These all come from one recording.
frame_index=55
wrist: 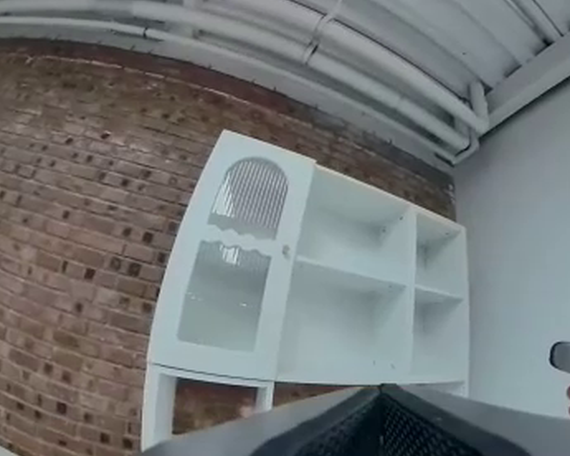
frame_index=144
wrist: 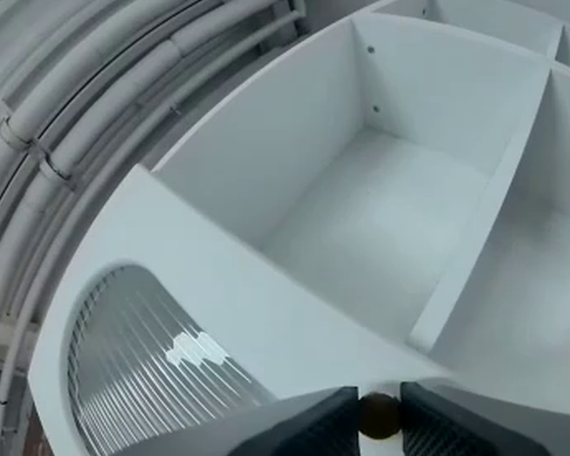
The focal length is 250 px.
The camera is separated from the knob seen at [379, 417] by 8 cm.
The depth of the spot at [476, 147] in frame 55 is 112 cm.
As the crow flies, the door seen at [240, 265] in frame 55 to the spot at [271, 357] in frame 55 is 24 cm.
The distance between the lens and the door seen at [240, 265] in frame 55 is 66 cm.
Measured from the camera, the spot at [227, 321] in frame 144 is 15 cm away.
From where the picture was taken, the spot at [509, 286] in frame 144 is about 27 cm away.
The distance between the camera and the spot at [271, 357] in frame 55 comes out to 56 cm.
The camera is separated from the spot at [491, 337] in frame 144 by 25 cm.
